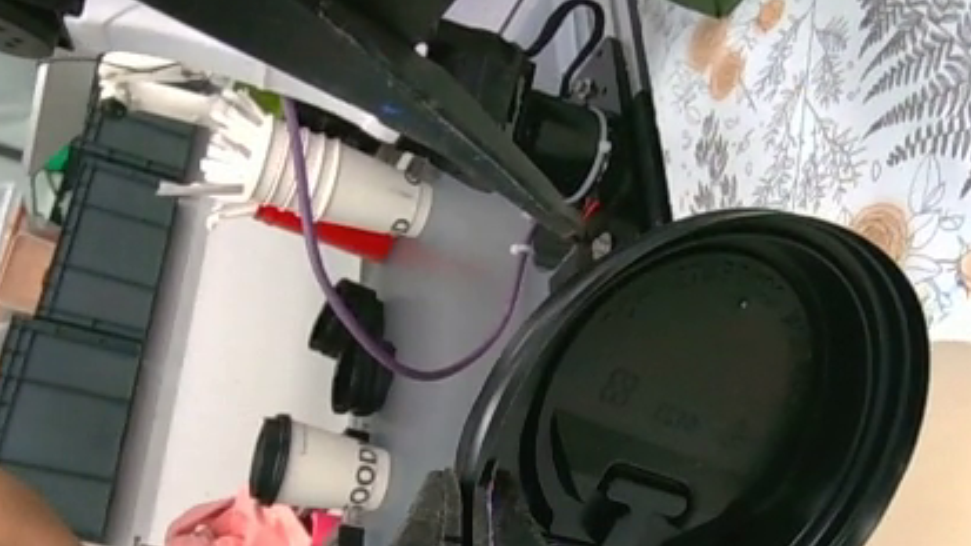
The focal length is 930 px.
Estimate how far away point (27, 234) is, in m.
2.526
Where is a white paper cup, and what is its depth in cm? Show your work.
Location: (311, 469)
Edge pixels: (313, 507), (328, 431)
Apparent span = √((328 - 313)² + (507 - 431)²) = 77 px
Physical span ≈ 7.3 cm
Distance = focal length · physical span / apparent span = 930 · 7.3 / 77 = 88.2 cm
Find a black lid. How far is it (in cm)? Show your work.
Location: (276, 438)
Edge pixels: (262, 502), (279, 415)
Apparent span = √((279 - 262)² + (502 - 415)²) = 89 px
Physical span ≈ 8.2 cm
Distance = focal length · physical span / apparent span = 930 · 8.2 / 89 = 85.7 cm
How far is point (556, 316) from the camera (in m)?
0.140
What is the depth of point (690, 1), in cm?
51.9
